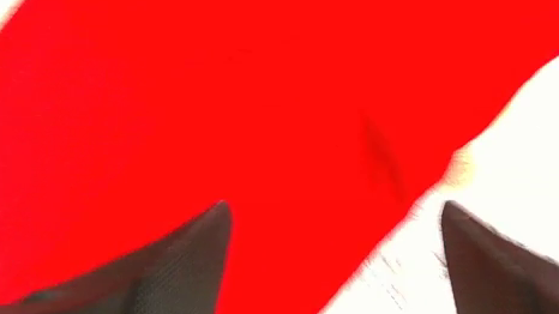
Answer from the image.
Prompt: How far away does the red cloth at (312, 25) sit from the point where this was shot?
Response: roughly 25.0cm

Prompt: Would the gripper have to move left or right to meet the red cloth?
Response: left

